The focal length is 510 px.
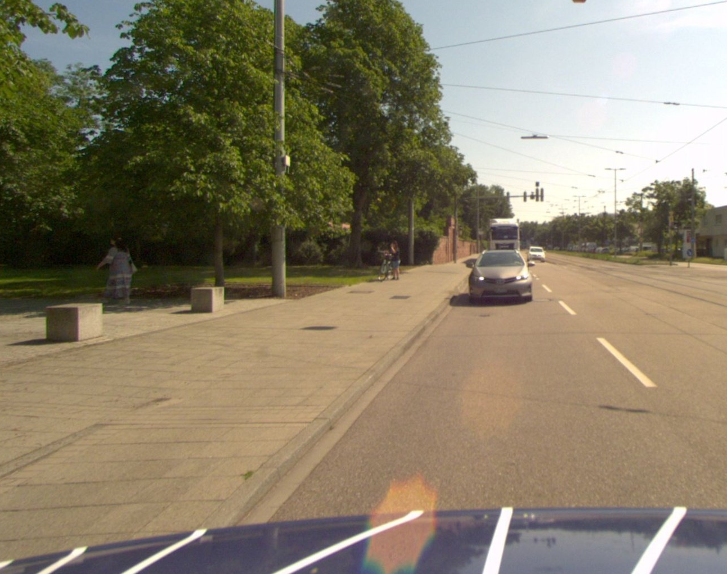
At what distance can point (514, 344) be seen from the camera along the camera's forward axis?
830 cm

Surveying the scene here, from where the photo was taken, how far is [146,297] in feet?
55.0

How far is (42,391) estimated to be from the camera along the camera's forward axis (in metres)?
6.80

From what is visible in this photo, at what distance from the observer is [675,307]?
12078 millimetres

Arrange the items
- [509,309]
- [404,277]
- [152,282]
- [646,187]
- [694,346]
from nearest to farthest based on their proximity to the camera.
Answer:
[694,346], [509,309], [152,282], [404,277], [646,187]

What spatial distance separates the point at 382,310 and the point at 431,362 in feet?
18.0

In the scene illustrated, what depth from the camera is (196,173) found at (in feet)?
41.9

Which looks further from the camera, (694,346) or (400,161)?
(400,161)

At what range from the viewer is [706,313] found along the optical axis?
35.8 ft

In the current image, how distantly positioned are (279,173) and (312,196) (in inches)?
48.9

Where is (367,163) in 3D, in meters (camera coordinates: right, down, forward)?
(0.46, -6.38, 26.97)

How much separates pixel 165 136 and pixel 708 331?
13.8 m

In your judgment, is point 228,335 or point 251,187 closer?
point 228,335

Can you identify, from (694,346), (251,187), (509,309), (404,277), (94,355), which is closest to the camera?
(694,346)

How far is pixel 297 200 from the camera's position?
54.3 ft

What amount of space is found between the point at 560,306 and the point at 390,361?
22.5ft

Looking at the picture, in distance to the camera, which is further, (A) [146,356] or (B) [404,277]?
(B) [404,277]

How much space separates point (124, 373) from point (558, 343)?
6050 mm

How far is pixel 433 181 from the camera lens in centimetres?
2381

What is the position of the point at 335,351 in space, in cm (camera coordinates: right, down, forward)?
(-31, 99, 845)

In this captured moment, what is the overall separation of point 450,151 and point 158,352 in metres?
19.6

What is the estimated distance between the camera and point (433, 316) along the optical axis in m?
11.7

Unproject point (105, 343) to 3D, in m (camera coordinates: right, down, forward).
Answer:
(-3.78, 0.84, 9.57)
